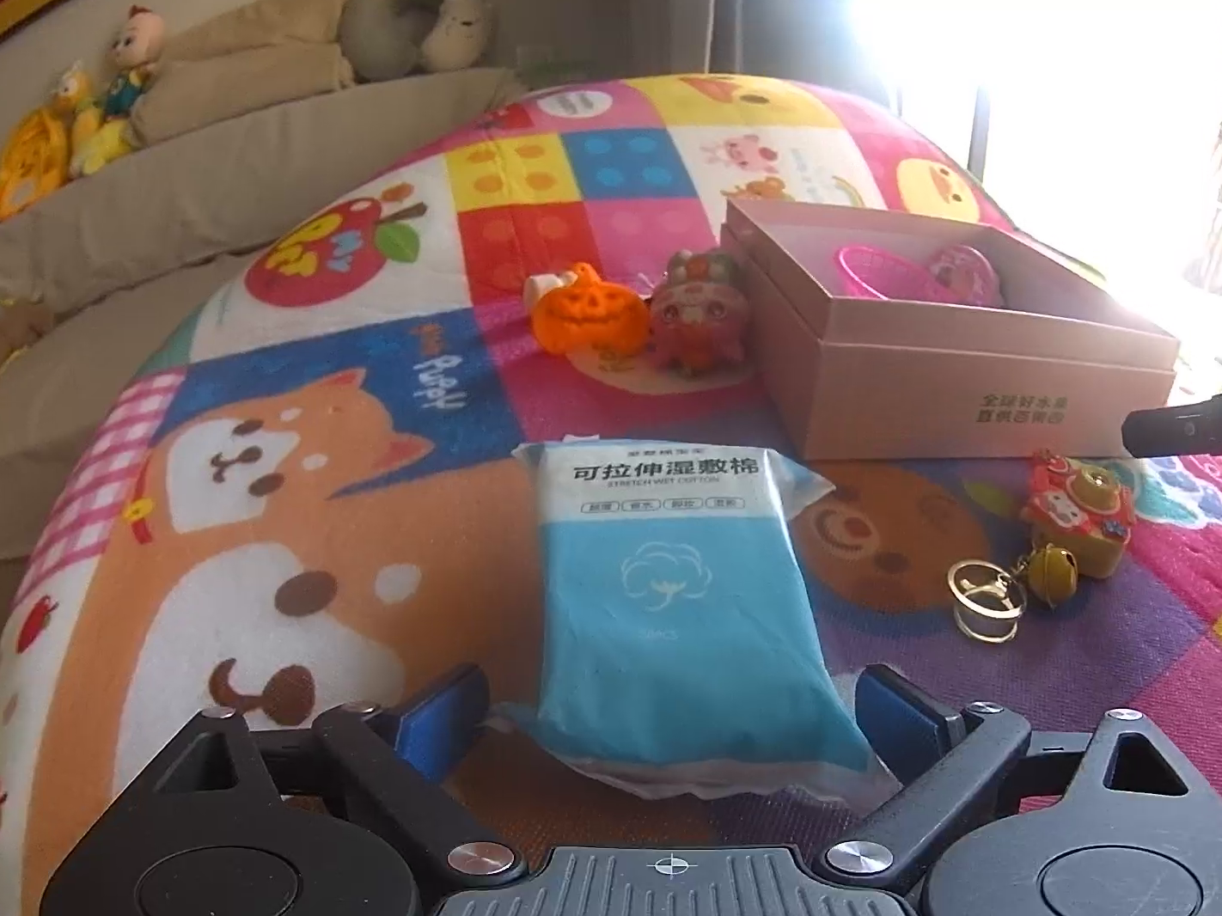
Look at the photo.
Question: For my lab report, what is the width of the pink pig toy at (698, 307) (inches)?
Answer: 1.9 inches

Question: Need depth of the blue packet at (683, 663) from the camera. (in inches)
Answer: 4.7 inches

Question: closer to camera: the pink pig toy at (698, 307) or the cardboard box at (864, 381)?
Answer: the cardboard box

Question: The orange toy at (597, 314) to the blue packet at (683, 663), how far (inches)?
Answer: 9.4 inches

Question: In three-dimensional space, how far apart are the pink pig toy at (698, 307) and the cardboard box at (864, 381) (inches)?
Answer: 4.1 inches

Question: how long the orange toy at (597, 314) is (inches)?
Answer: 2.4 inches

